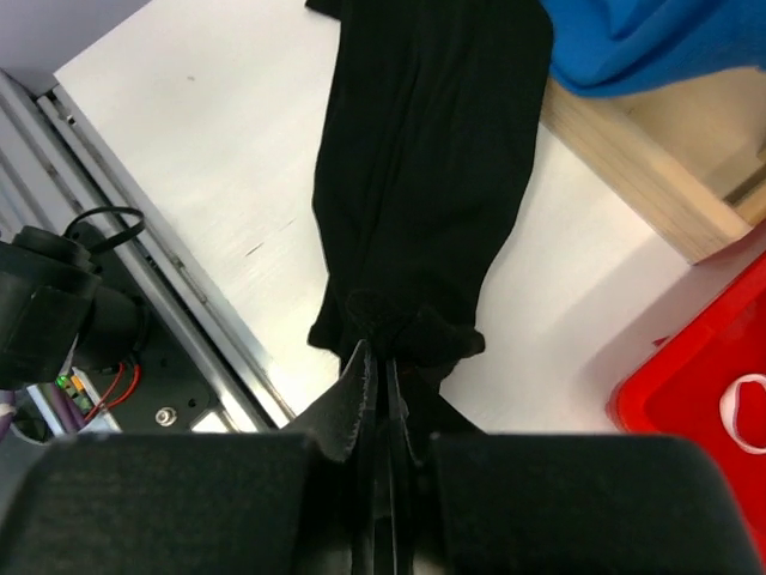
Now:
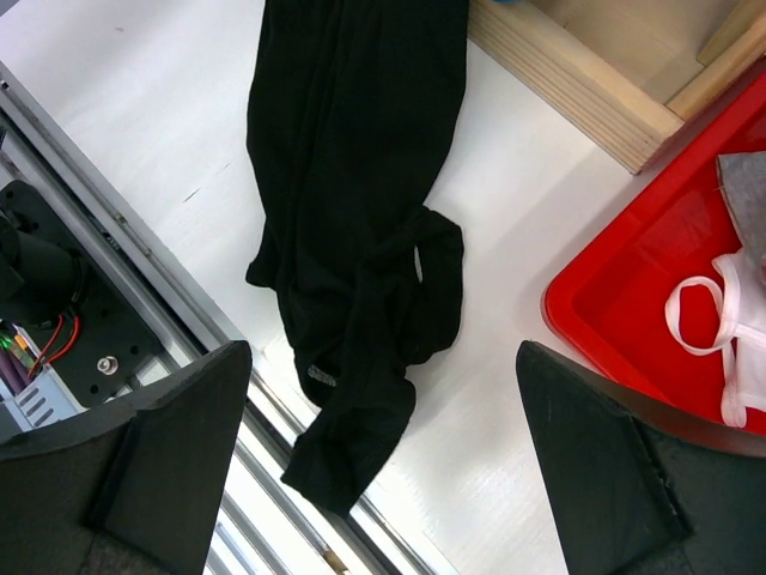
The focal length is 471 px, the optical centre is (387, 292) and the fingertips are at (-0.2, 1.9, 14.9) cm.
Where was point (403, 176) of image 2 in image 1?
[468, 250]
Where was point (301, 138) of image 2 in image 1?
[368, 204]
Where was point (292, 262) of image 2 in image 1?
[355, 327]
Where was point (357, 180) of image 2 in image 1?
[423, 251]
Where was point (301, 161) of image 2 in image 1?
[367, 227]
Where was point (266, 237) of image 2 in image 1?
[328, 299]
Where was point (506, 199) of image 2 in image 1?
[566, 279]
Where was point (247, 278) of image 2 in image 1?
[308, 340]
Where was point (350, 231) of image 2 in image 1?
[415, 301]
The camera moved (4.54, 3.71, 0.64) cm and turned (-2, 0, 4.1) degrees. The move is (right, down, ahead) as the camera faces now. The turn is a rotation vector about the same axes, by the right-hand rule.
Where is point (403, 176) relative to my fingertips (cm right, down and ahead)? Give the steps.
Match in image 1: (468, 250)
Lens distortion: small
Without the rotation = (468, 250) rotated by (2, 0, -4.1) degrees = (465, 228)
Disparity in x = 465 - 403 = 62 px
Pixels from centre = 465 - 387 = 78 px
Depth = (focal length * move right - pixels from centre * move ahead) / disparity = (471 * 4.54 - 78 * 0.64) / 62 = (2138.34 - 49.92) / 62 = 2088.42 / 62 = 33.7 cm
Right of the camera = (x - centre x) * depth / focal length = (403 - 387) * 33.7 / 471 = 1.1 cm
Down from the camera = (y - centre y) * depth / focal length = (176 - 292) * 33.7 / 471 = -8.3 cm
From the fingertips = (right, down, depth) - fingertips = (1.1, -8.3, 33.7) - (-0.2, 1.9, 14.9) = (1.3, -10.2, 18.8) cm
Between the fingers? no
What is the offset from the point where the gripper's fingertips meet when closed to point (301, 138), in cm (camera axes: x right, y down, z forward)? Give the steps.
Match in image 1: (368, 204)
Lens distortion: small
Without the rotation = (368, 204) rotated by (2, 0, -4.1) degrees = (361, 188)
Disparity in x = 361 - 301 = 60 px
Pixels from centre = 361 - 387 = -26 px
Depth = (focal length * move right - pixels from centre * move ahead) / disparity = (471 * 4.54 - (-26) * 0.64) / 60 = (2138.34 - (-16.64)) / 60 = 2154.98 / 60 = 35.9 cm
Right of the camera ≈ -6.7 cm
Down from the camera ≈ -11.9 cm
From the fingertips = (right, down, depth) - fingertips = (-6.7, -11.9, 35.9) - (-0.2, 1.9, 14.9) = (-6.5, -13.8, 21.0) cm
Between the fingers? no
